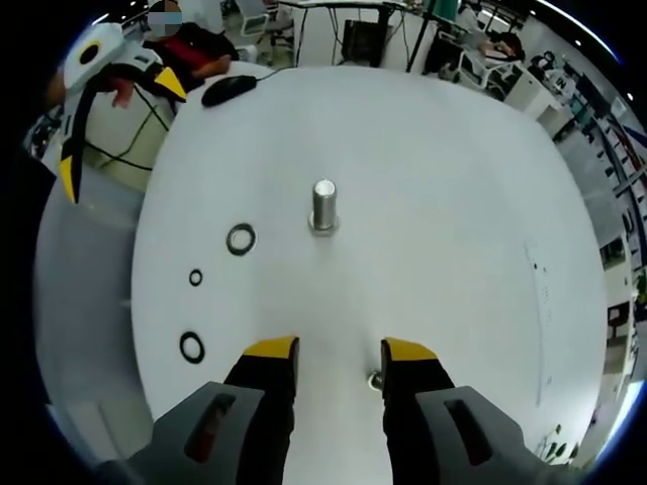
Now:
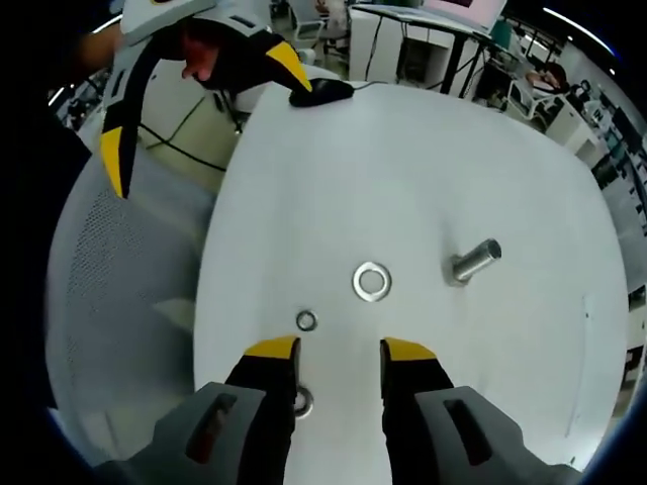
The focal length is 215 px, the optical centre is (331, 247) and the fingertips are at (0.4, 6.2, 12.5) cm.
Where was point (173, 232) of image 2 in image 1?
[115, 233]
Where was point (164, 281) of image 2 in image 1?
[111, 274]
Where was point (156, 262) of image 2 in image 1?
[105, 258]
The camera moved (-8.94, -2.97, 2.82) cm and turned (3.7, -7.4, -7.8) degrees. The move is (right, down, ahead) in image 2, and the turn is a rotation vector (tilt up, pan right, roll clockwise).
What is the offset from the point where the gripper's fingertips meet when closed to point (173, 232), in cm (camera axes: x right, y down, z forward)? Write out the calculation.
In image 1: (115, 233)
Lens distortion: too large to triangulate
Estimated depth ≈ 18.3 cm
Right of the camera ≈ -16.8 cm
Down from the camera ≈ -1.5 cm
From the fingertips = (right, down, depth) − fingertips = (-16.8, -1.5, 18.3) − (0.4, 6.2, 12.5) = (-17.2, -7.7, 5.8) cm
Between the fingers? no
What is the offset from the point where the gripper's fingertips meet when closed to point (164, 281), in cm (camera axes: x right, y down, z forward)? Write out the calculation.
In image 1: (111, 274)
Lens distortion: too large to triangulate
Estimated depth ≈ 16.6 cm
Right of the camera ≈ -16.8 cm
Down from the camera ≈ 3.4 cm
From the fingertips = (right, down, depth) − fingertips = (-16.8, 3.4, 16.6) − (0.4, 6.2, 12.5) = (-17.2, -2.8, 4.1) cm
Between the fingers? no
